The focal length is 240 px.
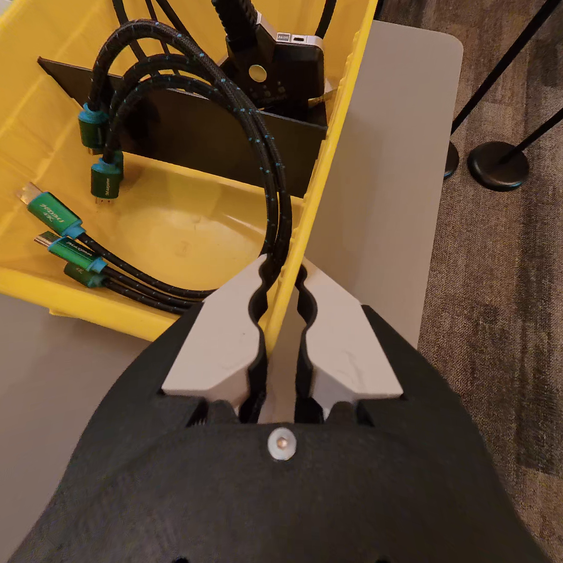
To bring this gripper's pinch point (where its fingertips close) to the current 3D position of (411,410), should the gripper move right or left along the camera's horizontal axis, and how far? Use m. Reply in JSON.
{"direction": "right", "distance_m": 0.032}

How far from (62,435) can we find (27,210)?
0.548ft

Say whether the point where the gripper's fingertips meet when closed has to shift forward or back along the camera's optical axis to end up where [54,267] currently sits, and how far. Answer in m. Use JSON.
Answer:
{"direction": "forward", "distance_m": 0.042}

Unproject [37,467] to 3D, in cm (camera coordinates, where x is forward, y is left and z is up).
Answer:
(17.0, 17.6, -13.4)

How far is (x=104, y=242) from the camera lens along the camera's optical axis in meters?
0.214

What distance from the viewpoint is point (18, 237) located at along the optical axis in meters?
0.170

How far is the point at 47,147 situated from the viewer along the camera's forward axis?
0.571ft

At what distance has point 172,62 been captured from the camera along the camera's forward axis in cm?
12.4

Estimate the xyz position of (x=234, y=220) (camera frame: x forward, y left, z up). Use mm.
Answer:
(218, 43, 56)

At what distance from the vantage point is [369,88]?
25.7cm

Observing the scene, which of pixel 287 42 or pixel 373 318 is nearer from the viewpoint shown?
pixel 373 318

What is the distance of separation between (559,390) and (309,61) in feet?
4.082

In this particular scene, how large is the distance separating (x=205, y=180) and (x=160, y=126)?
54 millimetres

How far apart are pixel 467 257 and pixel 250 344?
1.144 meters

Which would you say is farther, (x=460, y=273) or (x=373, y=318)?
(x=460, y=273)

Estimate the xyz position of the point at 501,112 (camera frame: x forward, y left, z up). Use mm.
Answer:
(1119, -1041, 801)

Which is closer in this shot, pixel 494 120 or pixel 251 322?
pixel 251 322

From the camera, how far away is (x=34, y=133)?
0.165 meters

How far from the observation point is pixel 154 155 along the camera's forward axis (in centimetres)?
21.8

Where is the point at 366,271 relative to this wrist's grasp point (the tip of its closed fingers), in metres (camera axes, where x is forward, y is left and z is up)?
(0.052, -0.074, -0.006)

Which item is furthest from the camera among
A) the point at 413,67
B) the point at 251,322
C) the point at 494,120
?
the point at 494,120

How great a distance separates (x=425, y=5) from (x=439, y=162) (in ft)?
6.197

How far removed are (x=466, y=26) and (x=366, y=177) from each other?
73.65 inches

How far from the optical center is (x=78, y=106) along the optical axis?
184 millimetres

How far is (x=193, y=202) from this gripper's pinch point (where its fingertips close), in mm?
124

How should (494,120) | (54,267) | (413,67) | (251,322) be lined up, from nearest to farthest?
(251,322), (54,267), (413,67), (494,120)

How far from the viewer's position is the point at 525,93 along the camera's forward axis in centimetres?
114.4
